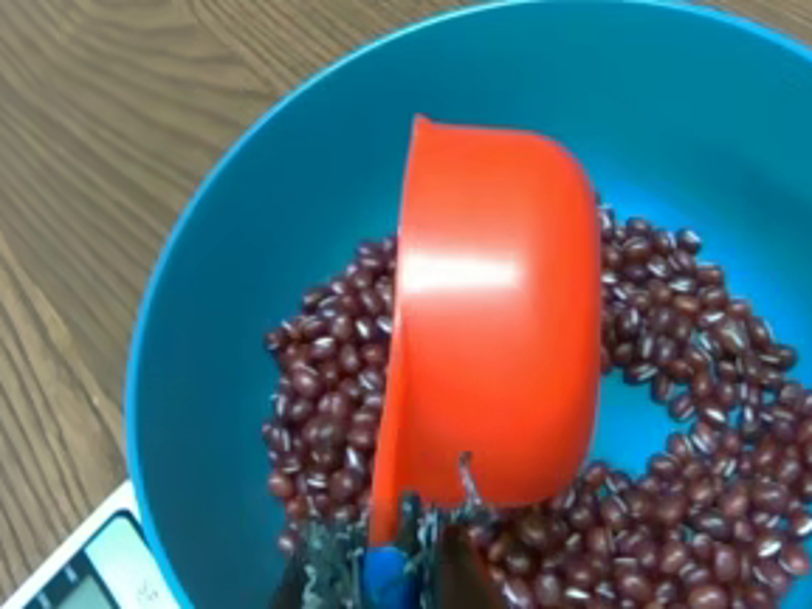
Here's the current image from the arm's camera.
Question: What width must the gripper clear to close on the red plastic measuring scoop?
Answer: 1.2 in

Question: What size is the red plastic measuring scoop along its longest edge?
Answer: 2.2 in

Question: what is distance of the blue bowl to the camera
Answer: 8.7 in

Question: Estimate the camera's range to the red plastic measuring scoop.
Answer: 5.0 in

